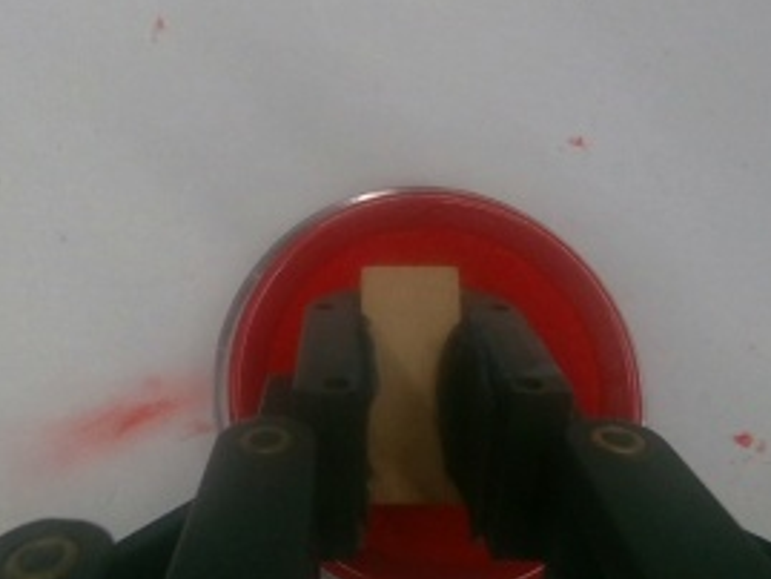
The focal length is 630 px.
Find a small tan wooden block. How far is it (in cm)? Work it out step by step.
Pixel: (408, 293)
Opposite edges: (411, 268), (411, 503)
Apparent size = 503 − 268 = 235 px
Physical size ≈ 3.5 cm
Depth = focal length × physical size ÷ apparent size = 630 × 3.5 ÷ 235 = 9.4 cm
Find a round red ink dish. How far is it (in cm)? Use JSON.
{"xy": [425, 566], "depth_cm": 10.5}
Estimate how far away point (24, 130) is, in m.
0.134
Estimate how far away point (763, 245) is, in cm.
14.4
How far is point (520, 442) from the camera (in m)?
0.075
